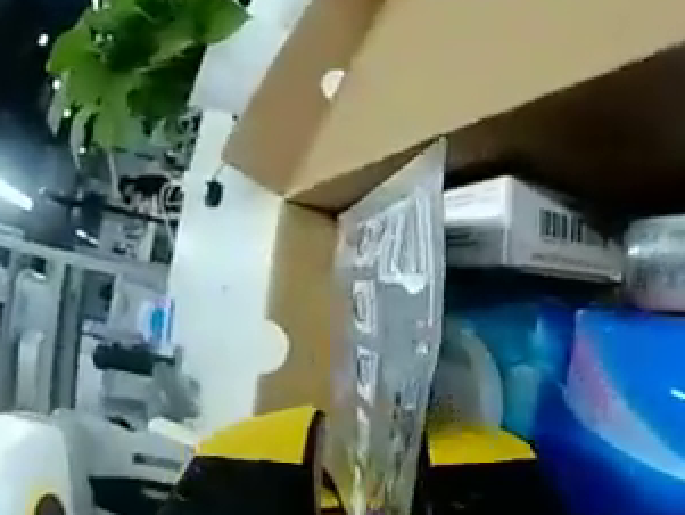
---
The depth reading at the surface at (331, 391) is twenty-three centimetres.
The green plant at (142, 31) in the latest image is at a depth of forty-eight centimetres.
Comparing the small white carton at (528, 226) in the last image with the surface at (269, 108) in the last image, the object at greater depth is the surface at (269, 108) in the last image.
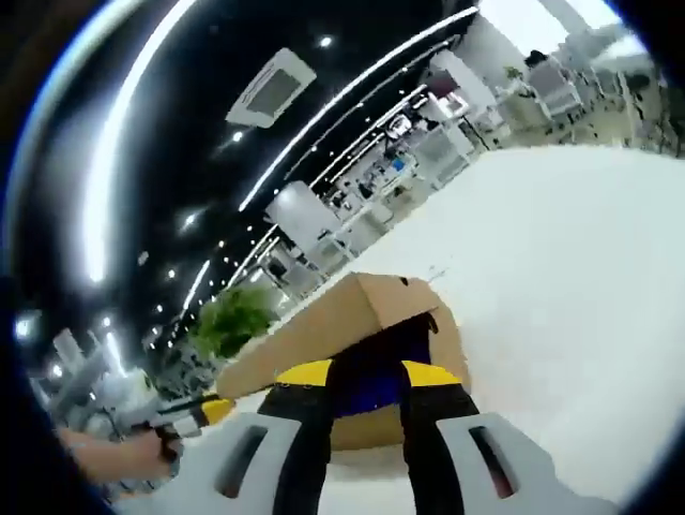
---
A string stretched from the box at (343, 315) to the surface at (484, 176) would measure seventy-four centimetres.
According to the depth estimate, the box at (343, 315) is fourteen centimetres from the camera.
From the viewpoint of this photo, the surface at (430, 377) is nine centimetres away.
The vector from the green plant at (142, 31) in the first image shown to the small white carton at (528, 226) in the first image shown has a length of fifty-two centimetres.
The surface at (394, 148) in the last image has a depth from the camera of five hundred thirty-five centimetres.
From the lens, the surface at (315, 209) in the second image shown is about five hundred forty-nine centimetres away.
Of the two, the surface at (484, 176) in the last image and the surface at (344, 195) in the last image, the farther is the surface at (344, 195) in the last image.
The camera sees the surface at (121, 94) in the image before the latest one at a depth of fifty-one centimetres.
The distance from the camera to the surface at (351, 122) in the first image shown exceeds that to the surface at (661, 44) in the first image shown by thirteen centimetres.
